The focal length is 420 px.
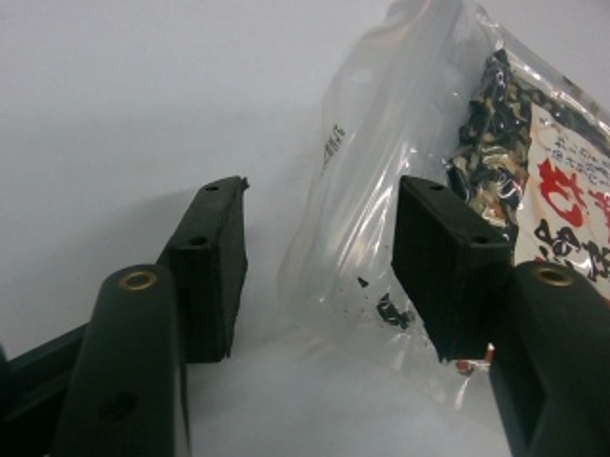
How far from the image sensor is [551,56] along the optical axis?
23.8 centimetres

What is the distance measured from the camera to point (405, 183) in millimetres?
99

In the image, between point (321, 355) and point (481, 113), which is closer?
point (321, 355)

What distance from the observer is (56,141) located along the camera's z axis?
0.332 feet

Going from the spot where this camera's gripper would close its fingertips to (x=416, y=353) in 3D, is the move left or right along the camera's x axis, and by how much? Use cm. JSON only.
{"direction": "right", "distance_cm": 2.8}

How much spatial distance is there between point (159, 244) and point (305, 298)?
0.04m

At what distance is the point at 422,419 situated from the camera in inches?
4.36

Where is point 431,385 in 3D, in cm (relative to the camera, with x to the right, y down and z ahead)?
(3.4, 4.3, 11.2)

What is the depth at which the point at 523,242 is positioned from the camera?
137 millimetres

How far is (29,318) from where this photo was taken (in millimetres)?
84

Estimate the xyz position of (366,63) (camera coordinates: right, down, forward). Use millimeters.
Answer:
(23, -62, 156)

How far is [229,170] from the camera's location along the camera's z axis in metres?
0.12

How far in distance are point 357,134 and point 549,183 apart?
0.08 metres

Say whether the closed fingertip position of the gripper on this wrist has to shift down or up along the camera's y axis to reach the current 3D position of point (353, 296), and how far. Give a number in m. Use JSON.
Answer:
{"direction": "down", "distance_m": 0.022}

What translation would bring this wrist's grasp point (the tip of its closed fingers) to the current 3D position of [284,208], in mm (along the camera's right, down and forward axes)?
(-8, -1, 13)

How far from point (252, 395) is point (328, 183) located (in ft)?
0.20

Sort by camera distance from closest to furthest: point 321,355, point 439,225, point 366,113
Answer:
point 439,225 < point 321,355 < point 366,113

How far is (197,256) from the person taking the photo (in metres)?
0.07

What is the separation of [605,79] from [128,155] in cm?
28.3

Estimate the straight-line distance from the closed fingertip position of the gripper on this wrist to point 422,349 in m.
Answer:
0.05

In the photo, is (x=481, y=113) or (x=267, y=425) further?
(x=481, y=113)

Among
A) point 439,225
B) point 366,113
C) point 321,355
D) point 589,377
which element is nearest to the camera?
point 589,377

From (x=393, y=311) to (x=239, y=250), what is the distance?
0.146 feet

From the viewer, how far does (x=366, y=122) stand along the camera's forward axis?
0.14m

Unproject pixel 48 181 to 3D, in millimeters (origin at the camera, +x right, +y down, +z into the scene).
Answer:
(-61, -11, 97)

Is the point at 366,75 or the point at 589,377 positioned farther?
the point at 366,75

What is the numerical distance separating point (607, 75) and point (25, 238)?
0.32 meters
